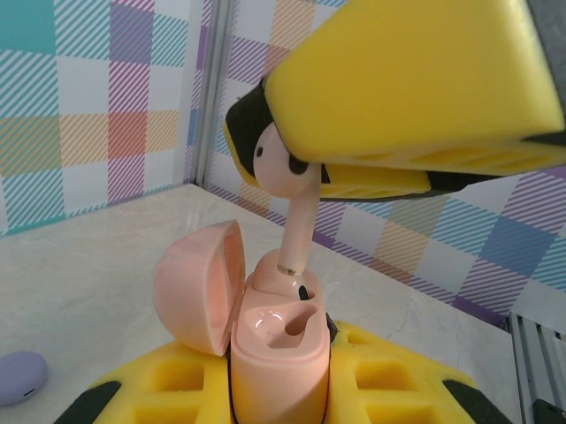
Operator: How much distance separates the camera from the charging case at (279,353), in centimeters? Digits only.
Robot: 6.4
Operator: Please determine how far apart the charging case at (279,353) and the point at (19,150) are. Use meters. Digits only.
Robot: 0.602
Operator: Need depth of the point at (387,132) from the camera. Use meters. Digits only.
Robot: 0.050
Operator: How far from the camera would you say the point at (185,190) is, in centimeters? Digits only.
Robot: 78.9
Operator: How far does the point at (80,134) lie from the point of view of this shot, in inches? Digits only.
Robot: 23.0
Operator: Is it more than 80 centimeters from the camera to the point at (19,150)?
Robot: No.
